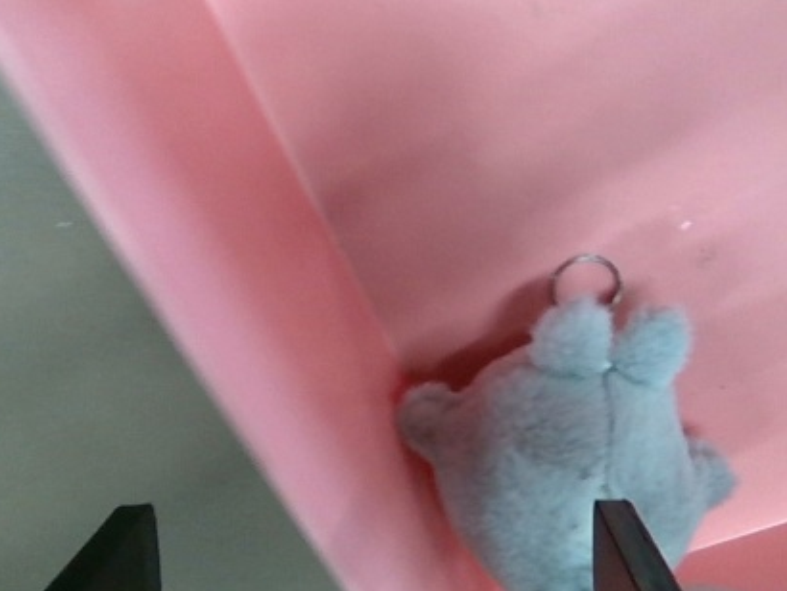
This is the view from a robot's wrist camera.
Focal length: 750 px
- If the gripper visits the small blue-grey plush toy at (563, 425) and then comes home, is the outward part of the trip rightward as seen from the wrist camera?
= yes
- If you stood in front of the camera, facing it, which way, left or right, would you turn your head to look straight at the small blue-grey plush toy at (563, 425)?
= left
